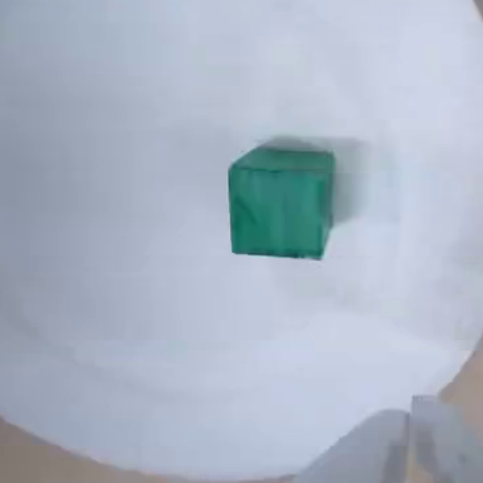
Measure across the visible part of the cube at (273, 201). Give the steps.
Real span ≈ 2.1 cm
Edges: (229, 199), (332, 204)
Span in the image = sqrt((332 - 229)^2 + (204 - 199)^2) = 103 px
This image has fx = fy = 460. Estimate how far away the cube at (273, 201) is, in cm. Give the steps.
Distance = focal length * real span / span in the image = 460 * 2.1 / 103 = 9.4 cm
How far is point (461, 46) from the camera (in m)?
0.10
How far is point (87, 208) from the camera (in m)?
0.12
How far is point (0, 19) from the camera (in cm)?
10.7
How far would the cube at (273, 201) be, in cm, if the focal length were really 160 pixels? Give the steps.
Distance = focal length * real span / span in the image = 160 * 2.1 / 103 = 3.3 cm
